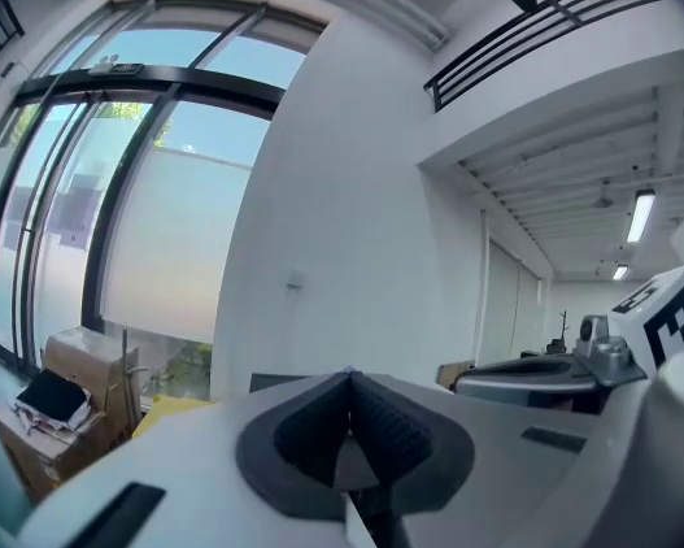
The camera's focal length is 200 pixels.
- Is the spot at (293,311) further away from the camera than the spot at (399,114)? (yes/no)
- No
- Give me the depth of the spot at (336,195).
- 3.8 ft
- Distance of the spot at (340,238) from the lens?
- 3.8 ft
- Can you tell how far the spot at (400,374) is from the camera?
- 4.2 ft
